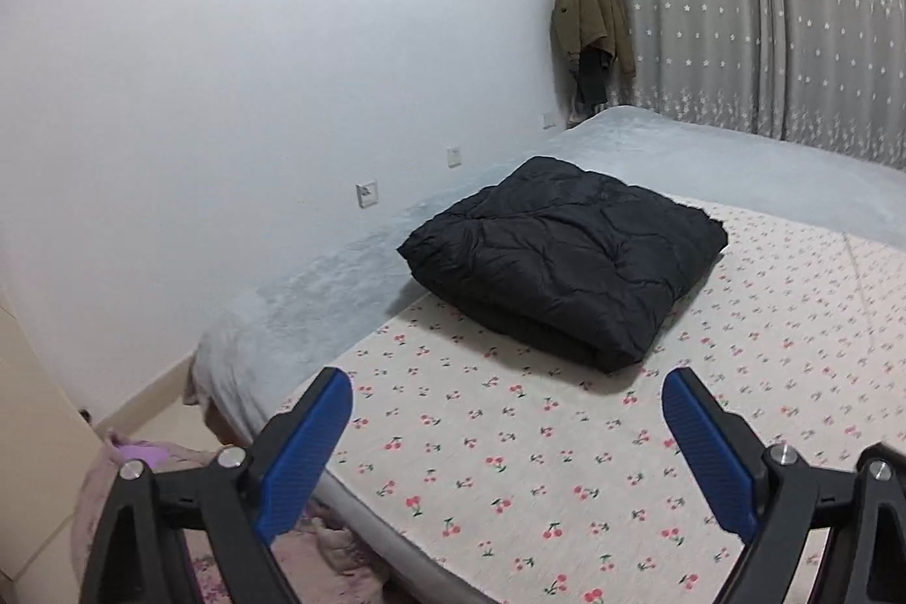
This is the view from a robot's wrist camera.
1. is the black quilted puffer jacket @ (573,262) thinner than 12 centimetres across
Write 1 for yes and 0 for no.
0
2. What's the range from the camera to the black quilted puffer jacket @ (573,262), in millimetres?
419 millimetres
